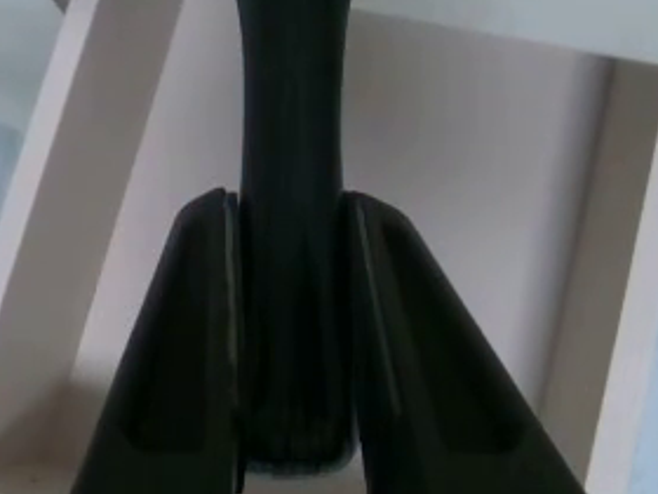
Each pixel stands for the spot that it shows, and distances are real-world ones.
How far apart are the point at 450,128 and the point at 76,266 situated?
0.972 ft

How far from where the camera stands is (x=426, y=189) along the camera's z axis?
586 mm

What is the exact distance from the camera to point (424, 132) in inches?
23.41

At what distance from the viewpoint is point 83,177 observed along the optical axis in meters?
0.49

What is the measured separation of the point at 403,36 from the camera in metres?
0.61

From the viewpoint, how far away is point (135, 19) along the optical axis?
510mm

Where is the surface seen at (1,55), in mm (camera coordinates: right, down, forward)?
(-265, -155, 587)

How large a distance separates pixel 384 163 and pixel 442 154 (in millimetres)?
44

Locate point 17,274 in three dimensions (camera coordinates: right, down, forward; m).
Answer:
(-0.186, 0.016, 0.436)

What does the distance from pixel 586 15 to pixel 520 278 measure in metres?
0.24

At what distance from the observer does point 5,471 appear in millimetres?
471

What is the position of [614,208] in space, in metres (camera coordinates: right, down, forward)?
(0.174, -0.024, 0.498)

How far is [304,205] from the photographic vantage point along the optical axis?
13.7 centimetres

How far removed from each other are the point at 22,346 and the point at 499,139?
372mm

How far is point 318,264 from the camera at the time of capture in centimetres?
13.1

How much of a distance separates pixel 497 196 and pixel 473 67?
103 mm

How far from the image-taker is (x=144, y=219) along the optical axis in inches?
22.52

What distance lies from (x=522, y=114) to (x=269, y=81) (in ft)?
1.58
